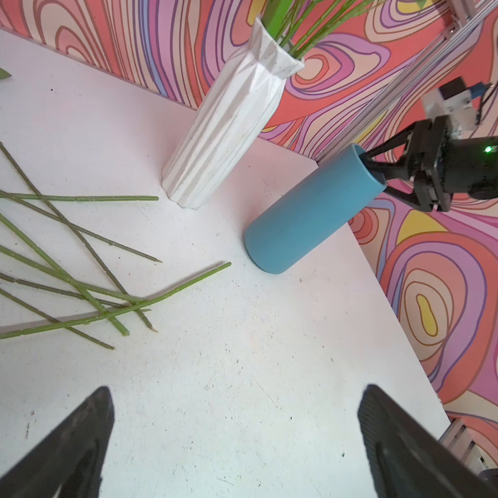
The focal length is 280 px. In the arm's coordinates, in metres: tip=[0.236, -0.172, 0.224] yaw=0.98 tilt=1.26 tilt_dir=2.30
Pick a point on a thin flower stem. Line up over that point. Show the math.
Thin flower stem: at (91, 318)
Spot straight below the gripper: (80, 458)
Gap right in the picture ≈ -0.027 m, ignoring height (the point only appears right of the landing spot because of the viewpoint)
Gap up in the picture ≈ 0.101 m
Picture right, in the arm's axes = (cos(yaw), sin(yaw)) = (cos(0.98), sin(0.98)) = (0.557, 0.830)
Picture up, in the arm's axes = (-sin(yaw), cos(yaw)) = (-0.830, 0.557)
Move = gap right × picture right + gap up × picture up = -0.027 × (0.557, 0.830) + 0.101 × (-0.830, 0.557) = (-0.099, 0.034) m
New position = tip + move = (0.236, -0.172) + (-0.099, 0.034) = (0.137, -0.138) m
Distance to move = √((-0.099)² + 0.034²) = 0.105 m
Lined up before moving (within 0.02 m)? 0.105 ≥ 0.02, so no
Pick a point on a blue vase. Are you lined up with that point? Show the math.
Blue vase: at (340, 187)
Spot straight below the gripper: (80, 458)
Gap right in the picture ≈ 0.183 m
Gap up in the picture ≈ 0.261 m
Picture right, in the arm's axes = (cos(yaw), sin(yaw)) = (cos(0.98), sin(0.98)) = (0.557, 0.830)
Picture up, in the arm's axes = (-sin(yaw), cos(yaw)) = (-0.830, 0.557)
Move = gap right × picture right + gap up × picture up = 0.183 × (0.557, 0.830) + 0.261 × (-0.830, 0.557) = (-0.115, 0.297) m
New position = tip + move = (0.236, -0.172) + (-0.115, 0.297) = (0.121, 0.125) m
Distance to move = √((-0.115)² + 0.297²) = 0.318 m
Lined up (within 0.02 m)? 0.318 ≥ 0.02, so no
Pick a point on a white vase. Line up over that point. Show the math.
White vase: at (241, 101)
Spot straight below the gripper: (80, 458)
Gap right in the picture ≈ 0.028 m
Gap up in the picture ≈ 0.298 m
Picture right, in the arm's axes = (cos(yaw), sin(yaw)) = (cos(0.98), sin(0.98)) = (0.557, 0.830)
Picture up, in the arm's axes = (-sin(yaw), cos(yaw)) = (-0.830, 0.557)
Move = gap right × picture right + gap up × picture up = 0.028 × (0.557, 0.830) + 0.298 × (-0.830, 0.557) = (-0.232, 0.189) m
New position = tip + move = (0.236, -0.172) + (-0.232, 0.189) = (0.004, 0.017) m
Distance to move = √((-0.232)² + 0.189²) = 0.299 m
Lined up before moving (within 0.02 m)? 0.299 ≥ 0.02, so no
